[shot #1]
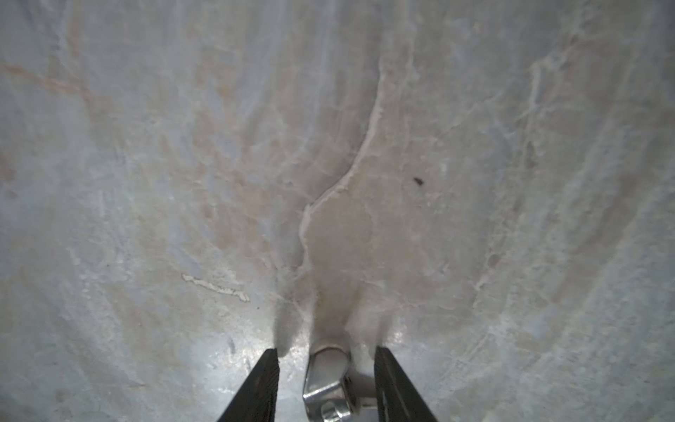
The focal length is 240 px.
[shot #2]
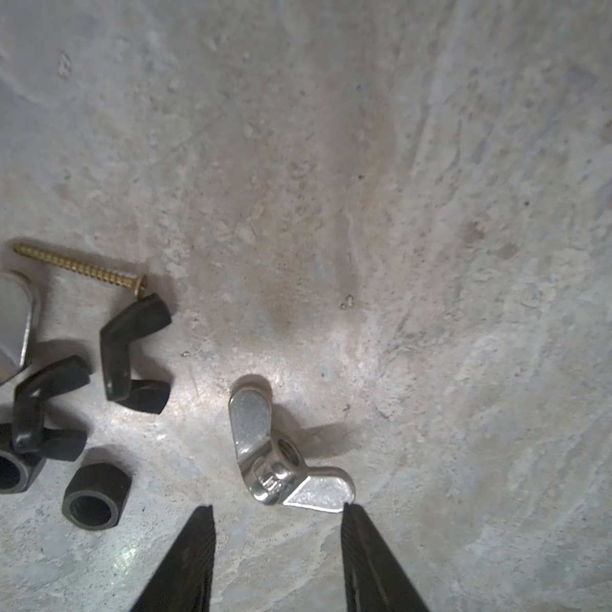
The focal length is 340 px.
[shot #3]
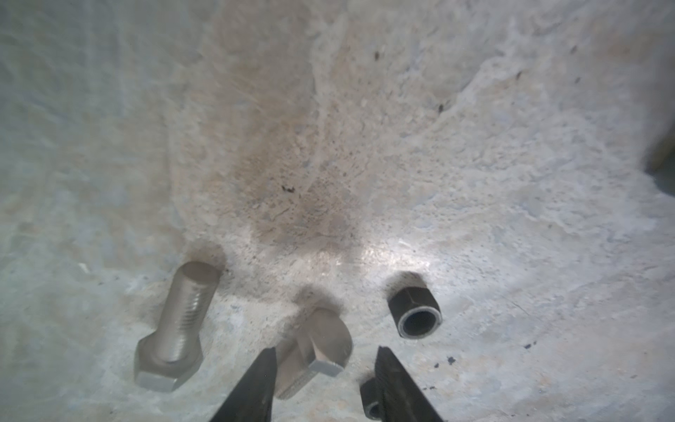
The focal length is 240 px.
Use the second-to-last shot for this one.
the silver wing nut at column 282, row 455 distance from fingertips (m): 0.03
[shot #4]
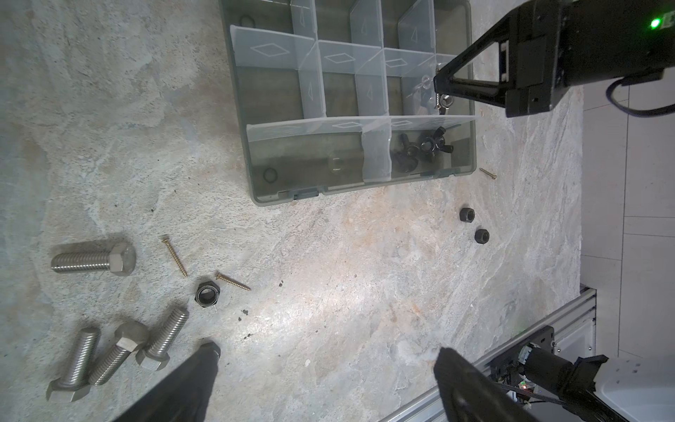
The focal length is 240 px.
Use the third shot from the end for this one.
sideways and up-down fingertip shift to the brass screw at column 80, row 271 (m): left 0.06 / up 0.06
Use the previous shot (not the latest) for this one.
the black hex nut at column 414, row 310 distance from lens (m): 0.10
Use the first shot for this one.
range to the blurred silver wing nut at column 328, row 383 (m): 0.09
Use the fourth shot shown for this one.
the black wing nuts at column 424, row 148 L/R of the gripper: right
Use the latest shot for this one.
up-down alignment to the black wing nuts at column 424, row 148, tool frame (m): up 0.03
